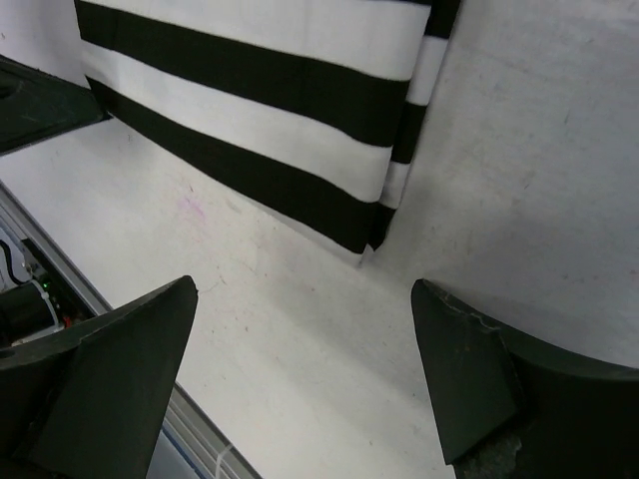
Could you estimate how far the striped fabric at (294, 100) is from the fingertips of the gripper? 0.07 meters
